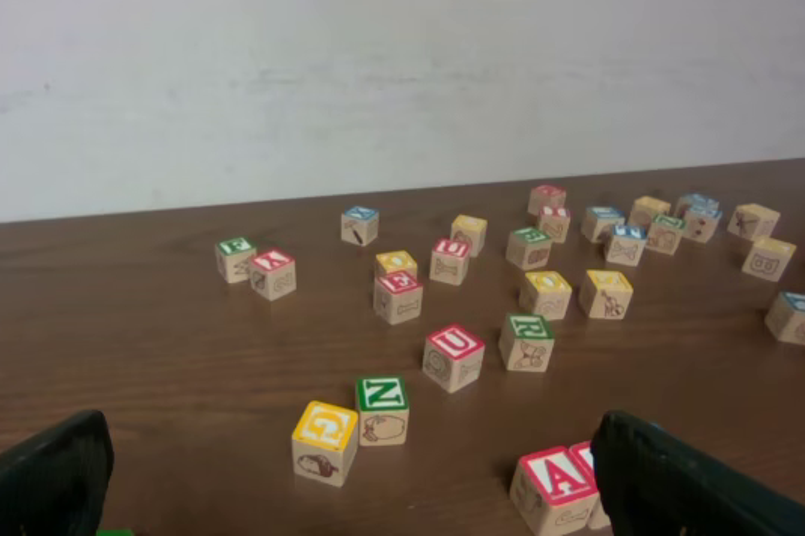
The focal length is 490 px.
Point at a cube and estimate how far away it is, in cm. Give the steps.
Position in the image: (322, 437)
Edge pixels: (314, 478), (335, 406)
Size in pixels = √((335 - 314)² + (478 - 406)²) = 75 px
Physical size ≈ 4.1 cm
Depth = focal length · physical size / size in pixels = 490 · 4.1 / 75 = 26.8 cm
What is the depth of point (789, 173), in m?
0.730
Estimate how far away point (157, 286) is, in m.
0.447
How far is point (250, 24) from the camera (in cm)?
52.0
